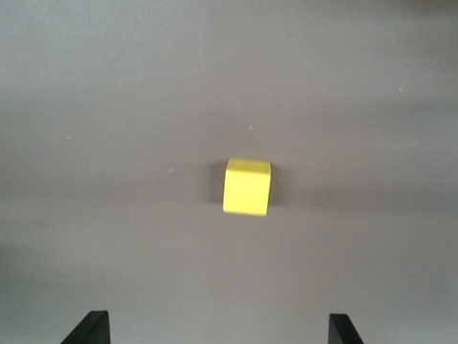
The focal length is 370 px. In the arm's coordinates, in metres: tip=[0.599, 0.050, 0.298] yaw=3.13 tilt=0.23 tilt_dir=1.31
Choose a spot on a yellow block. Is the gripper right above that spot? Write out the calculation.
Yellow block: pixel (247, 186)
Going straight down, the gripper lands at: (249, 152)
Offset right in the image ≈ -0.001 m
Offset up in the image ≈ -0.027 m
Image right, in the arm's axes = (cos(yaw), sin(yaw)) = (cos(3.13), sin(3.13)) = (-1.000, 0.012)
Image up, in the arm's axes = (-sin(yaw), cos(yaw)) = (-0.012, -1.000)
Move = offset right × image right + offset up × image up = -0.001 × (-1.000, 0.012) + (-0.027) × (-0.012, -1.000) = (0.001, 0.027) m
Goal = tip + move = (0.599, 0.050) + (0.001, 0.027) = (0.600, 0.077) m
Length of the move = √(0.001² + 0.027²) = 0.027 m
Lined up (within 0.02 m)? 0.027 ≥ 0.02, so no
